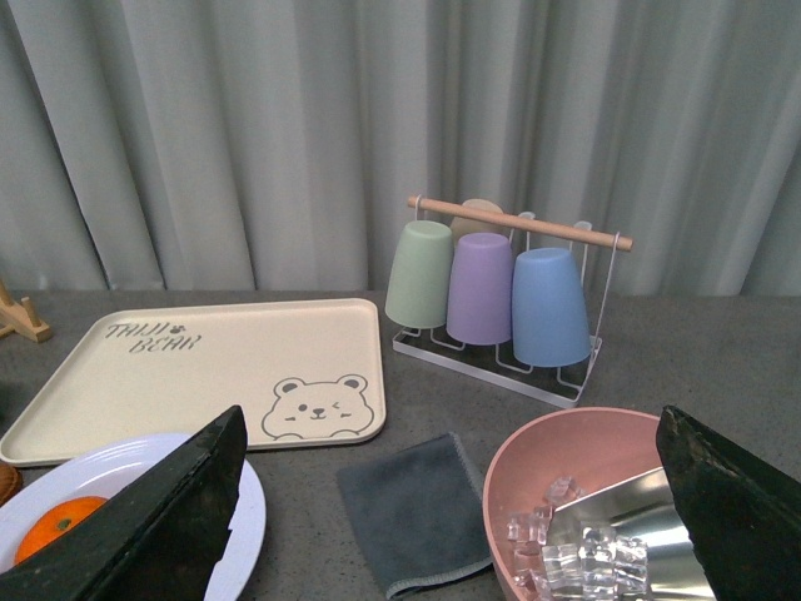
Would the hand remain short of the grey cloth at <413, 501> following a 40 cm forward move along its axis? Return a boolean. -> false
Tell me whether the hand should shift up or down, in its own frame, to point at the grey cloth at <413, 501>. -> down
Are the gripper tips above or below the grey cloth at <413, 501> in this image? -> above
